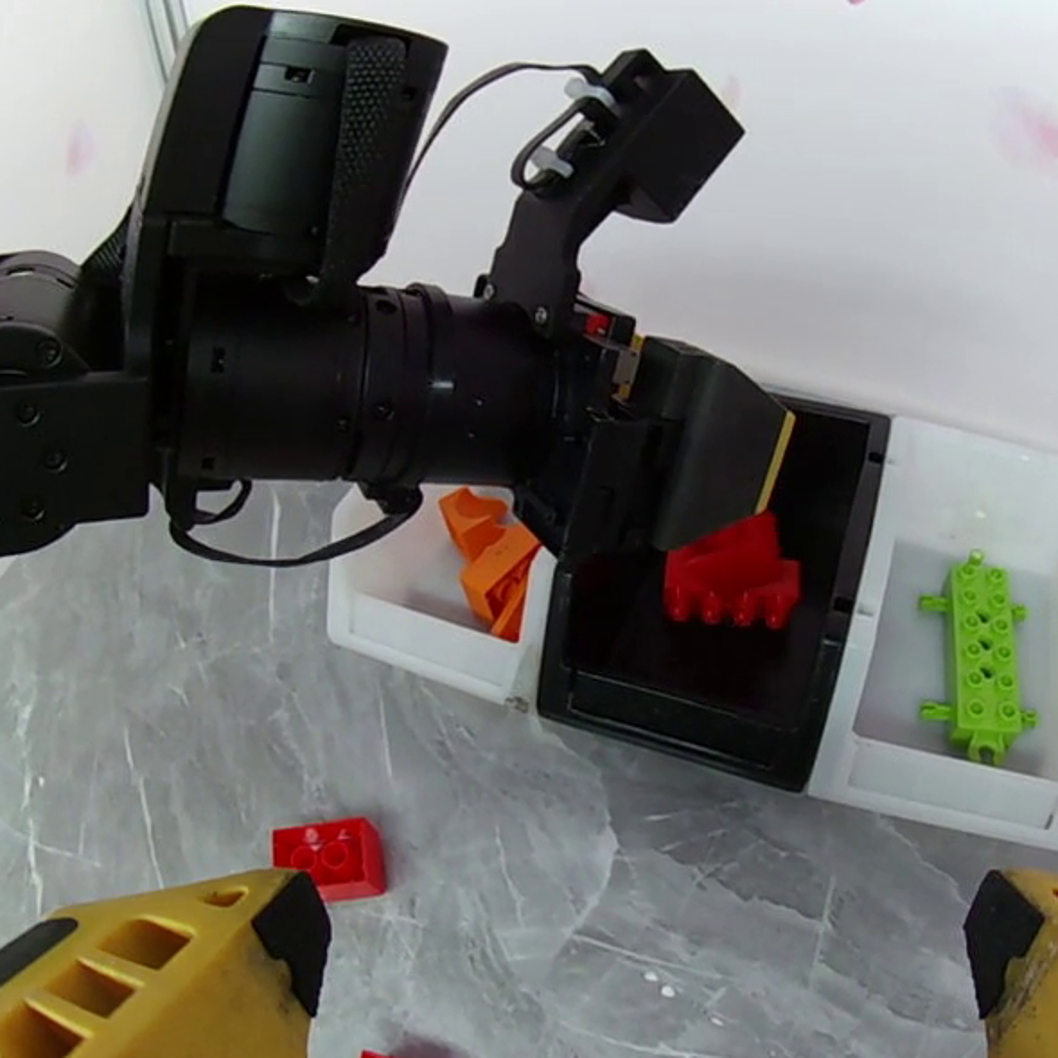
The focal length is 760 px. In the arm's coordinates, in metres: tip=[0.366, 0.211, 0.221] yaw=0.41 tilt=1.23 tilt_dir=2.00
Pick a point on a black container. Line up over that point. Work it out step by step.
Black container: pixel (753, 719)
Where the gripper would land: (682, 1049)
Gap right in the image: about 0.032 m
Gap up in the image: about 0.127 m
Image right, in the arm's axes = (cos(yaw), sin(yaw)) = (cos(0.41), sin(0.41)) = (0.917, 0.399)
Image up, in the arm's axes = (-sin(yaw), cos(yaw)) = (-0.399, 0.917)
Move = gap right * image right + gap up * image up = 0.032 * (0.917, 0.399) + 0.127 * (-0.399, 0.917) = (-0.021, 0.129) m
Target = tip + move = (0.366, 0.211) + (-0.021, 0.129) = (0.345, 0.340) m
Distance to move = sqrt((-0.021)^2 + 0.129^2) = 0.131 m
Lined up already (within 0.02 m)? 0.131 >= 0.02, so no
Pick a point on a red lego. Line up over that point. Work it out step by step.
Red lego: pixel (340, 855)
Where the gripper would land: (682, 1049)
Gap right in the image: about -0.148 m
Gap up in the image: about 0.078 m
Image right, in the arm's axes = (cos(yaw), sin(yaw)) = (cos(0.41), sin(0.41)) = (0.917, 0.399)
Image up, in the arm's axes = (-sin(yaw), cos(yaw)) = (-0.399, 0.917)
Move = gap right * image right + gap up * image up = -0.148 * (0.917, 0.399) + 0.078 * (-0.399, 0.917) = (-0.167, 0.012) m
Target = tip + move = (0.366, 0.211) + (-0.167, 0.012) = (0.199, 0.223) m
Distance to move = sqrt((-0.167)^2 + 0.012^2) = 0.167 m
Lined up already (within 0.02 m)? 0.167 >= 0.02, so no
